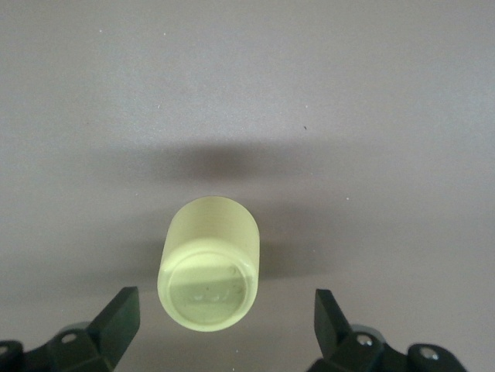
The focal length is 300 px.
Judging by the image, how wide do you think the yellow cup located at (211,263) is? Tell me briefly. Answer: 2.2 inches, roughly.
Along the viewing direction, how far away is the yellow cup located at (211,263)? Tell me briefly. Answer: Approximately 6.5 inches.
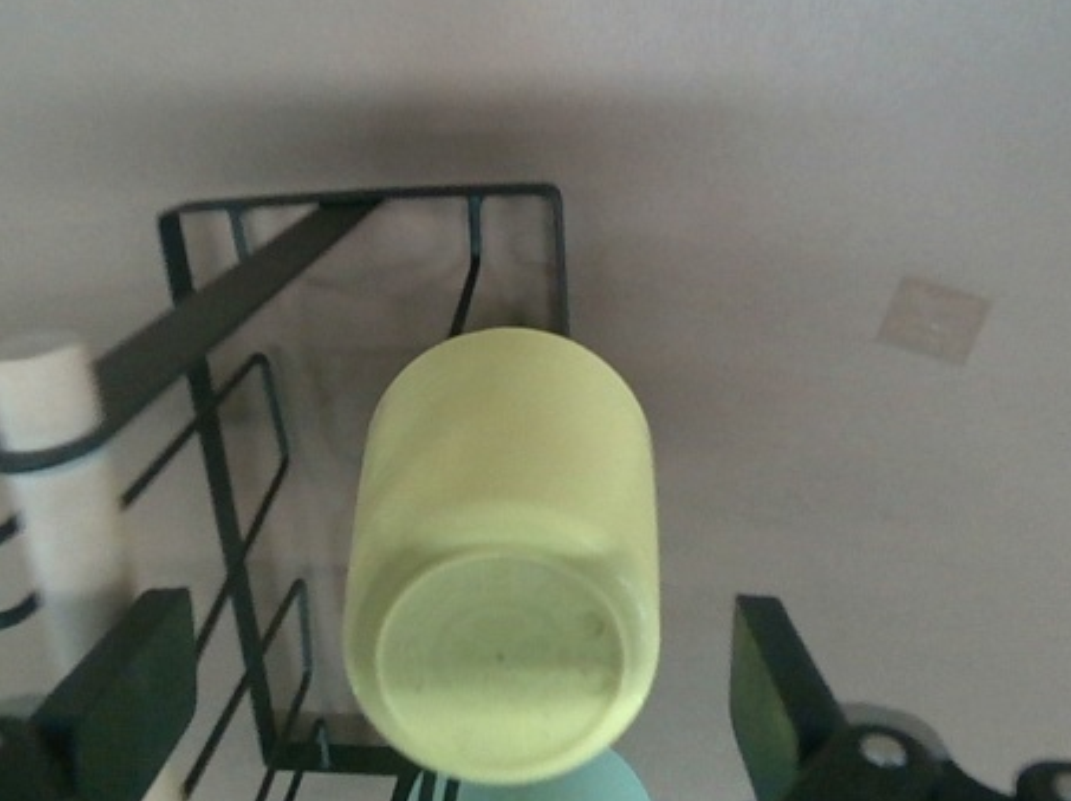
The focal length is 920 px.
Along the viewing direction, how far away is the yellow cup located at (507,539)? Tell me briefly. Answer: Approximately 6.0 inches.
